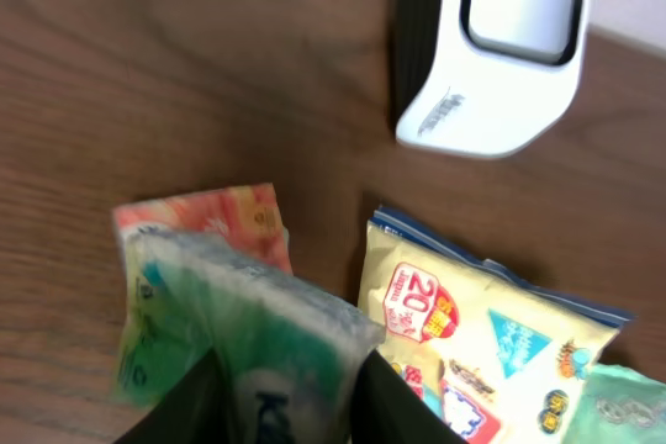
(1) how far ahead along the gripper direction is the teal packet at x=627, y=411
A) 0.067 m B) 0.042 m C) 0.107 m D) 0.172 m
Solution: A)
(2) With depth held fixed, what translation aligns the gripper with the teal packet at x=627, y=411?
A) 0.172 m right and 0.100 m down B) 0.172 m right and 0.100 m up C) 0.172 m left and 0.100 m down D) 0.172 m left and 0.100 m up
Solution: A)
